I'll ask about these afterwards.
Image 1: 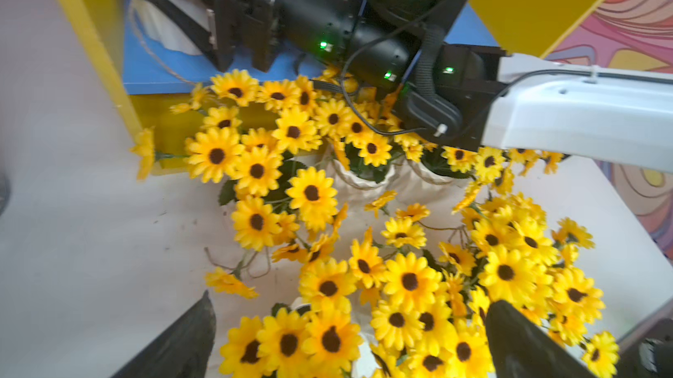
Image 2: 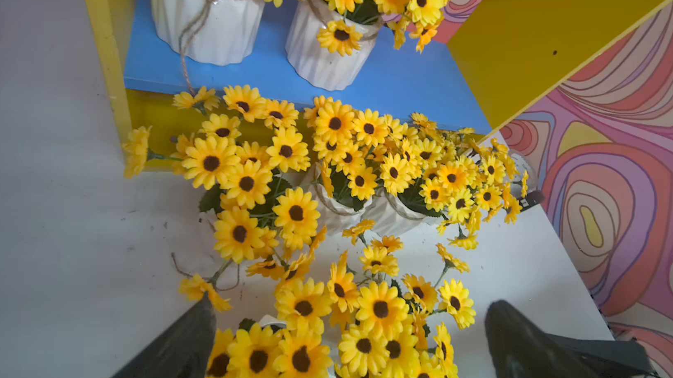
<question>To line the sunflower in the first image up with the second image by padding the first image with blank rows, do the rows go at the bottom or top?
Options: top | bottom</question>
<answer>top</answer>
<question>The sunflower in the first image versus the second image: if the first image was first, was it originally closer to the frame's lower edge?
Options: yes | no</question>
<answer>no</answer>
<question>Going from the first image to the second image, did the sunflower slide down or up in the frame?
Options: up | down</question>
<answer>down</answer>
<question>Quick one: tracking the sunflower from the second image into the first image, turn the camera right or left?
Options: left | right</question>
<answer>left</answer>
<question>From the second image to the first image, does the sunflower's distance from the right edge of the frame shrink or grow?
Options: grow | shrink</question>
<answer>grow</answer>
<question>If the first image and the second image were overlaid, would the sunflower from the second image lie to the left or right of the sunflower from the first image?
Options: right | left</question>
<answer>right</answer>
